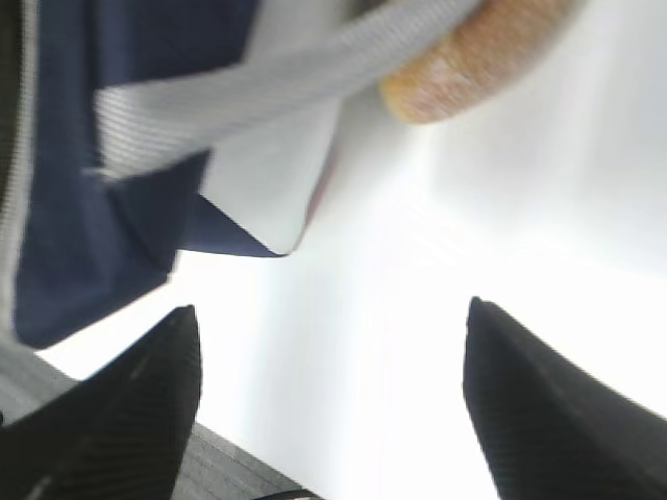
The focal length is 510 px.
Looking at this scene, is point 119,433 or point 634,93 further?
point 634,93

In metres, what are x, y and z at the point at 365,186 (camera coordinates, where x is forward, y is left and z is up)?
(0.252, -0.014, 0.022)

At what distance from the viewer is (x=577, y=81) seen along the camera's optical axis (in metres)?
0.20

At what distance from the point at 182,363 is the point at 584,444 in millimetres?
74

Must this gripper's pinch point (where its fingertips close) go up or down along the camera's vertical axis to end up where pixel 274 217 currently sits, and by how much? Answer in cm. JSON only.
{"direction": "up", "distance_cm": 3.2}

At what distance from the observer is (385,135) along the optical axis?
0.24 metres

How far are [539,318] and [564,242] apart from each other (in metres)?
0.03

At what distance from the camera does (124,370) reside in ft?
0.29

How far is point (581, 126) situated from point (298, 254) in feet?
0.49

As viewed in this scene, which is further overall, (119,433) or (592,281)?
(592,281)

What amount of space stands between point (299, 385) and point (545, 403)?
218mm

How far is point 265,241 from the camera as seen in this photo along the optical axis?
0.749 ft

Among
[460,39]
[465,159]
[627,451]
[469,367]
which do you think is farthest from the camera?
[465,159]

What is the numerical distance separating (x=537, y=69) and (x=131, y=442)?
193mm

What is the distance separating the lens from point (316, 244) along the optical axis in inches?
10.66

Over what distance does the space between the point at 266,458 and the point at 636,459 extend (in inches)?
10.69

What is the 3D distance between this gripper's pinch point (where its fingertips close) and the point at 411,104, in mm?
110

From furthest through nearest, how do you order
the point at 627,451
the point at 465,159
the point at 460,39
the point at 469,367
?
the point at 465,159 > the point at 460,39 > the point at 469,367 > the point at 627,451

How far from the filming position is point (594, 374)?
0.20 m

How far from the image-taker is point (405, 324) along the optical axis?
0.804 ft

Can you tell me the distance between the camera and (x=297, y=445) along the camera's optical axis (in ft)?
0.94

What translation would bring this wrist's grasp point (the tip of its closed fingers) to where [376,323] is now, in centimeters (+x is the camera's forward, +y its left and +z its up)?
(13.3, -2.1, -2.0)

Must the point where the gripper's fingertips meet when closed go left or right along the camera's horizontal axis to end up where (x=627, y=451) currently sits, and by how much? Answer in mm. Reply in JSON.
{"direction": "right", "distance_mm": 38}

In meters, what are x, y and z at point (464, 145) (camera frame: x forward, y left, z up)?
(0.223, -0.056, 0.037)

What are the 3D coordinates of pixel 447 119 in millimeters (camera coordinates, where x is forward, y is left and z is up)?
(205, -45, 45)

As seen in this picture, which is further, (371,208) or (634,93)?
(371,208)

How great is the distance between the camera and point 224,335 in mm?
312
